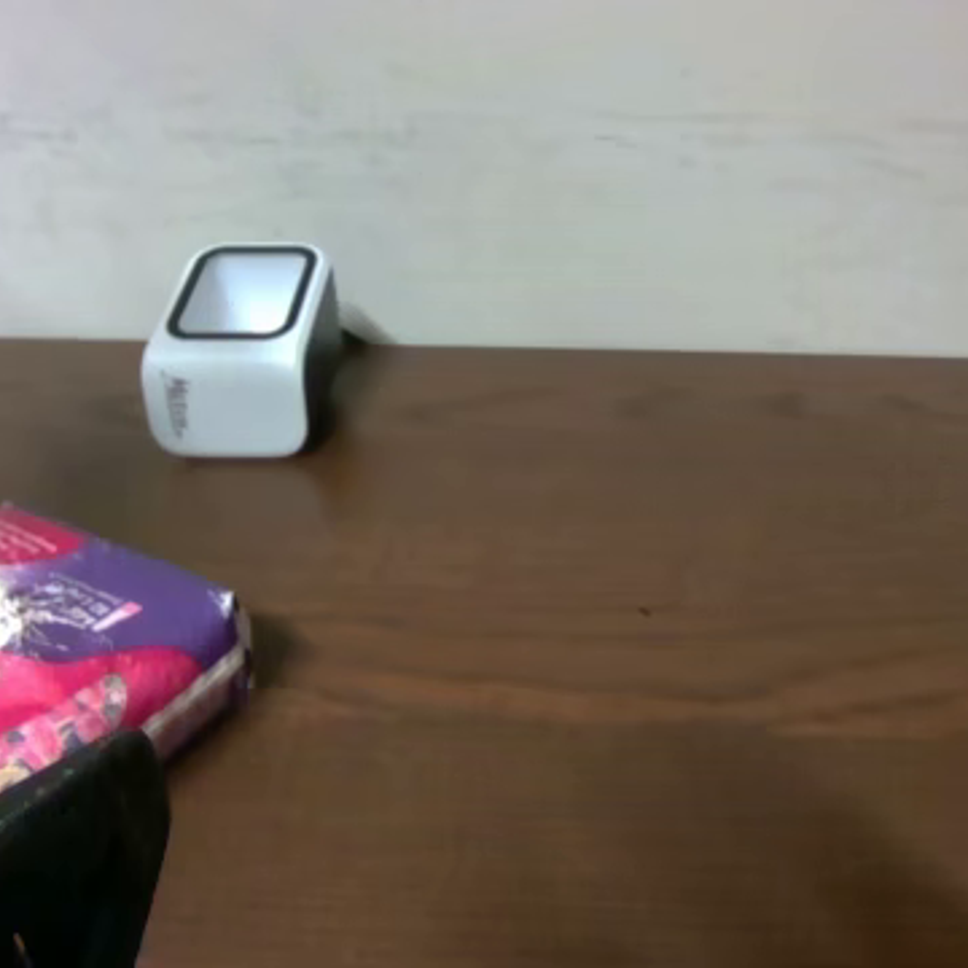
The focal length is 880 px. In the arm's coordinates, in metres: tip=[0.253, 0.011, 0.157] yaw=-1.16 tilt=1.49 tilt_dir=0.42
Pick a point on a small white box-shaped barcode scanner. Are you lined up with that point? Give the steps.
Small white box-shaped barcode scanner: at (237, 364)
Where the gripper would land if lowered vertically: below the picture
Error right in the picture ≈ -0.188 m
Error up in the picture ≈ 0.361 m
Picture right, in the arm's axes = (cos(yaw), sin(yaw)) = (cos(-1.16), sin(-1.16)) = (0.399, -0.917)
Picture up, in the arm's axes = (-sin(yaw), cos(yaw)) = (0.917, 0.399)
Move = error right × picture right + error up × picture up = -0.188 × (0.399, -0.917) + 0.361 × (0.917, 0.399) = (0.256, 0.316) m
Target = tip + move = (0.253, 0.011) + (0.256, 0.316) = (0.509, 0.327) m
Length of the move = √(0.256² + 0.316²) = 0.407 m
Lined up (within 0.02 m)? 0.407 ≥ 0.02, so no
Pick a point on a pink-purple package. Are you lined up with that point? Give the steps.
Pink-purple package: at (22, 641)
Where the gripper would land if lowered vertically: below the picture
Error right in the picture ≈ -0.175 m
Error up in the picture ≈ 0.141 m
Picture right, in the arm's axes = (cos(yaw), sin(yaw)) = (cos(-1.16), sin(-1.16)) = (0.399, -0.917)
Picture up, in the arm's axes = (-sin(yaw), cos(yaw)) = (0.917, 0.399)
Move = error right × picture right + error up × picture up = -0.175 × (0.399, -0.917) + 0.141 × (0.917, 0.399) = (0.059, 0.217) m
Target = tip + move = (0.253, 0.011) + (0.059, 0.217) = (0.312, 0.228) m
Length of the move = √(0.059² + 0.217²) = 0.225 m
Lined up (within 0.02 m)? 0.225 ≥ 0.02, so no
